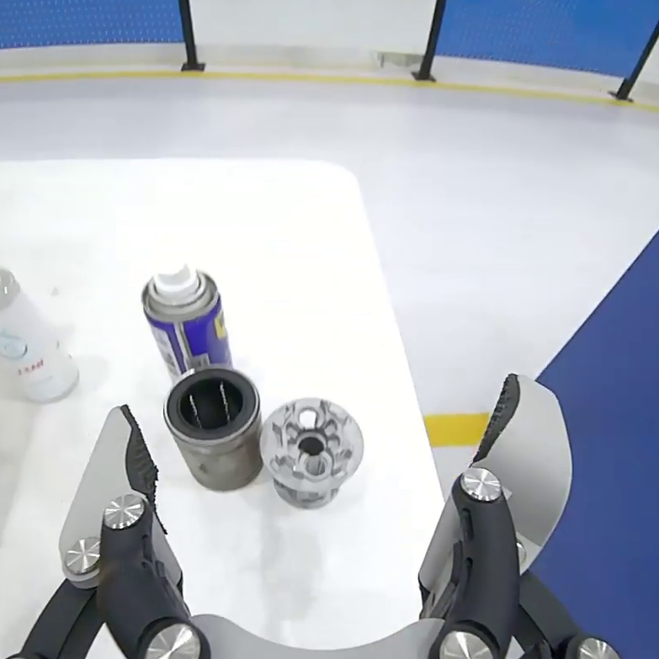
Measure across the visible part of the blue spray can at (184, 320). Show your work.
Real span ≈ 4.0 cm
Endpoints: (151, 329), (223, 312)
Span in pixels = √((223 − 151)² + (329 − 312)²) = 74 px
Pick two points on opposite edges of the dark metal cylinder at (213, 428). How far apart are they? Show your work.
Real span ≈ 4.4 cm
Endpoints: (170, 430), (261, 427)
Span in pixels = √((261 − 170)² + (430 − 427)²) = 91 px
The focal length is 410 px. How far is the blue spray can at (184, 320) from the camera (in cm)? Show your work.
Distance = focal length × real span / span in pixels = 410 × 4.0 / 74 = 22.2 cm
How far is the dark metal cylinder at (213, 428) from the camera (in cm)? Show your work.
Distance = focal length × real span / span in pixels = 410 × 4.4 / 91 = 19.8 cm
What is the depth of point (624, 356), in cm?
58.2
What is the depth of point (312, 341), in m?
0.343
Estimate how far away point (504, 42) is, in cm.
233.6
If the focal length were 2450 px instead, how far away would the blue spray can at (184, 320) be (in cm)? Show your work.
Distance = focal length × real span / span in pixels = 2450 × 4.0 / 74 = 132.4 cm
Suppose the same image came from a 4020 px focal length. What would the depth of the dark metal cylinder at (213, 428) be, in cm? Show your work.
Distance = focal length × real span / span in pixels = 4020 × 4.4 / 91 = 194.4 cm
